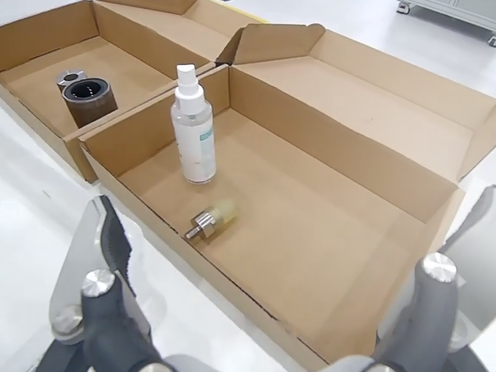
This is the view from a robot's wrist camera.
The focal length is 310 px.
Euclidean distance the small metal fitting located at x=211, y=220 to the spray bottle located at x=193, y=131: 0.090 m
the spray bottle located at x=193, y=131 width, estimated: 0.038 m
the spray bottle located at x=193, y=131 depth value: 0.302 m
